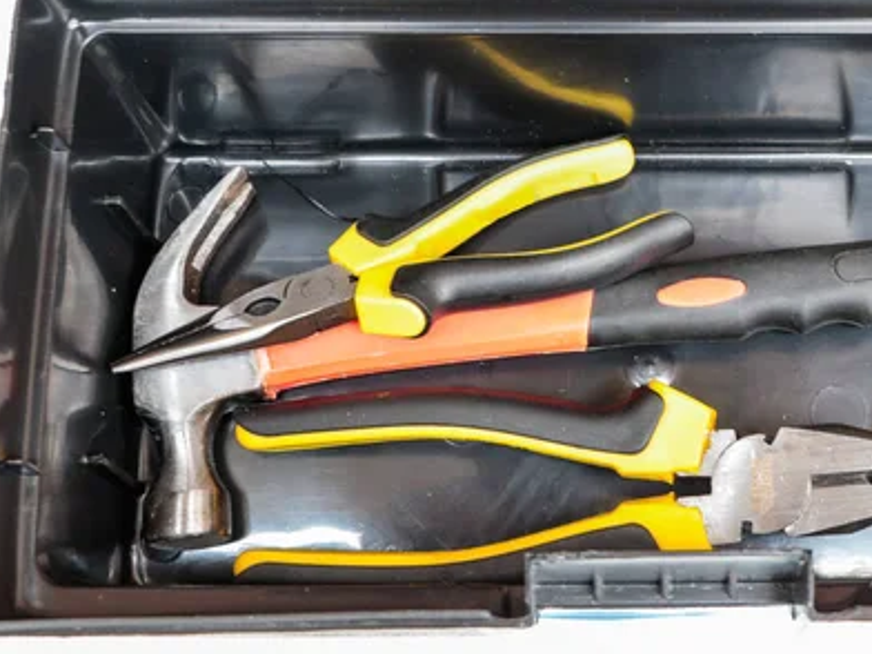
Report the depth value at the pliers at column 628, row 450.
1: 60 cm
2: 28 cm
1
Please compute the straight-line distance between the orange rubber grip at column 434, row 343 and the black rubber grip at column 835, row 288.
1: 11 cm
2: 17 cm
1
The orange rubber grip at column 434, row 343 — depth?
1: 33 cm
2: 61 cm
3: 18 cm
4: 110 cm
2
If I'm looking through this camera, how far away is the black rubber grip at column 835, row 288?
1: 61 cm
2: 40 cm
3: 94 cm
1
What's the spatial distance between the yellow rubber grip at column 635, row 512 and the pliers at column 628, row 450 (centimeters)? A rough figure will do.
2 cm
